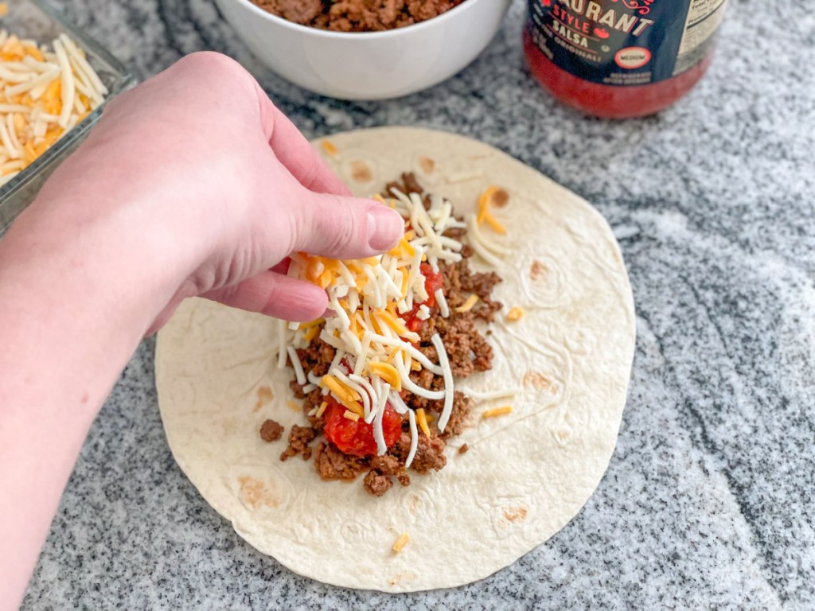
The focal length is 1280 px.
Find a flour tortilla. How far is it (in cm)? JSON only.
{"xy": [501, 450], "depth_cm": 61.7}
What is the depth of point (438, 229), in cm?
63.8
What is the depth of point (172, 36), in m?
0.734
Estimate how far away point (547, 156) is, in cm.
69.3
